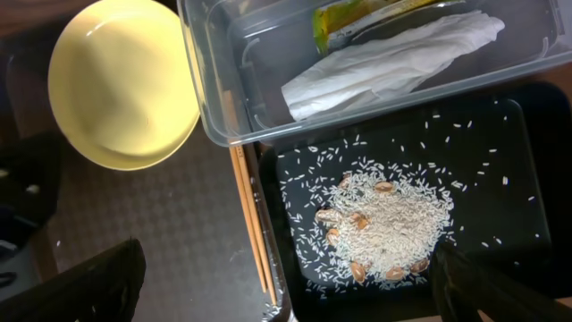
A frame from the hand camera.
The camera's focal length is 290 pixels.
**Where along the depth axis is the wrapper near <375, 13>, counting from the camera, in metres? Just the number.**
0.264

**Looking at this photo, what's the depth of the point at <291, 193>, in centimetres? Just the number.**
31.2

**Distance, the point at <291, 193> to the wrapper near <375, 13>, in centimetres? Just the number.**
19.2

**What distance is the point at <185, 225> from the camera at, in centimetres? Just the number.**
33.3

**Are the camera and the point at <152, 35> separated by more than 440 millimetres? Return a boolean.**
False

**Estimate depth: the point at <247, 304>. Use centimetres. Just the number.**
32.7

